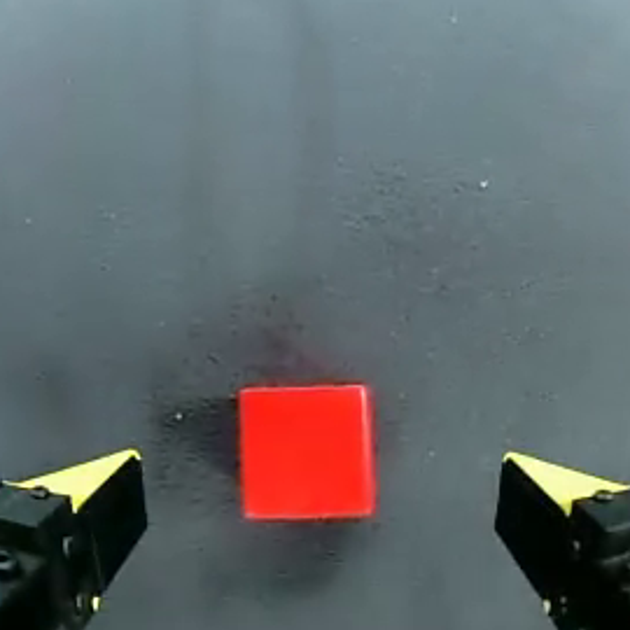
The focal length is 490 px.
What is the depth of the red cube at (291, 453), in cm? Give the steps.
True size ≈ 3.0 cm
Edges: (240, 455), (373, 451)
Apparent size = √((373 − 240)² + (455 − 451)²) = 133 px
Distance from the camera = focal length × true size / apparent size = 490 × 3.0 / 133 = 11.1 cm
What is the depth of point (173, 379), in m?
0.14
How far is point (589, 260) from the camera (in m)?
0.15
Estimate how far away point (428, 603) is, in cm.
12.3
